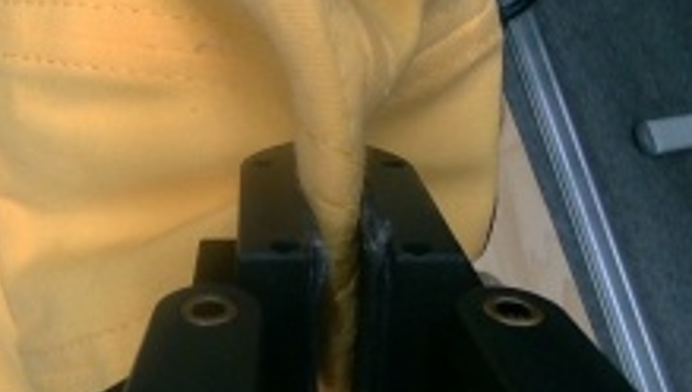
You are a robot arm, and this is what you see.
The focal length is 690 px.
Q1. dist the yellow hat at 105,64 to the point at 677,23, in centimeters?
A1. That's roughly 179.0 cm.

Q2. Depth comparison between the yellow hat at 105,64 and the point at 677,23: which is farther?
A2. The point at 677,23 lies farther out.

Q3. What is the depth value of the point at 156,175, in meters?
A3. The depth is 0.129 m.

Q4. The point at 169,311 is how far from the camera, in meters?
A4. It's roughly 0.072 m from the lens.

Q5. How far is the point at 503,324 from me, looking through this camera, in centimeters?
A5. Roughly 7.4 cm.

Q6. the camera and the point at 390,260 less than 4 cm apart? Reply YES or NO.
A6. NO.

